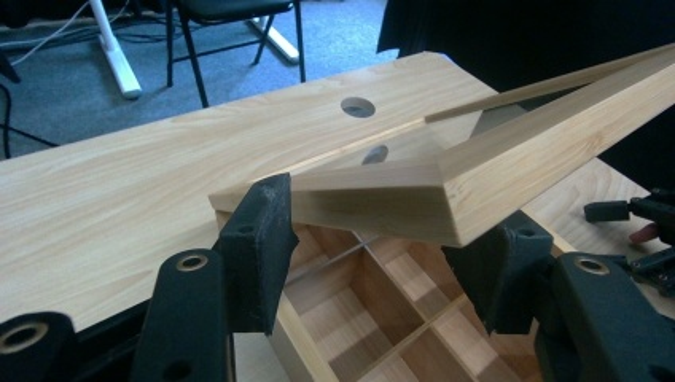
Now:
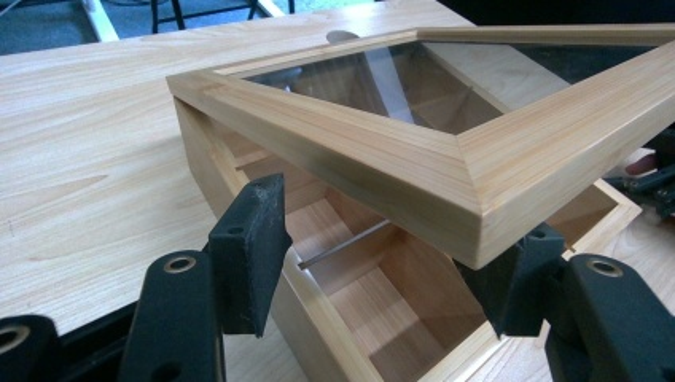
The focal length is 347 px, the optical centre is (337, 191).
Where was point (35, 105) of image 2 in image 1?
[85, 199]
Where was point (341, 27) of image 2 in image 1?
[354, 93]
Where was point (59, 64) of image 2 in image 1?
[102, 153]
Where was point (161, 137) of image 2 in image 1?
[197, 226]
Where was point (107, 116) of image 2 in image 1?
[148, 207]
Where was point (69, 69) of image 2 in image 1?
[111, 158]
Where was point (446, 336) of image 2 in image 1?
out of view
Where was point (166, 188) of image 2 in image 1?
hidden
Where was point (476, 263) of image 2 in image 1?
on the gripper
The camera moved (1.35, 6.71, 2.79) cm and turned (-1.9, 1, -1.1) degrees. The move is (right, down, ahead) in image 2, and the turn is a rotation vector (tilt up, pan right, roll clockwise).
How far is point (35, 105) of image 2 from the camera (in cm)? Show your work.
In image 1: (85, 199)
Lens distortion: small
Without the rotation = (85, 199) rotated by (1.9, -1, 1.1) degrees = (76, 183)
Disparity in y = 183 − 105 = 78 px
Pixels from centre = 183 − 191 = -8 px
Depth = (focal length × move down − pixels from centre × move ahead) / disparity = (347 × 6.71 − (-8) × 2.79) / 78 = (2328.37 − (-22.32)) / 78 = 2350.69 / 78 = 30.1 cm
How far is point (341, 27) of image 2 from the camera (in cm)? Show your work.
In image 1: (354, 93)
Lens distortion: small
Without the rotation = (354, 93) rotated by (1.9, -1, 1.1) degrees = (350, 81)
Disparity in y = 81 − 27 = 54 px
Pixels from centre = 81 − 191 = -110 px
Depth = (focal length × move down − pixels from centre × move ahead) / disparity = (347 × 6.71 − (-110) × 2.79) / 54 = (2328.37 − (-306.9)) / 54 = 2635.27 / 54 = 48.8 cm
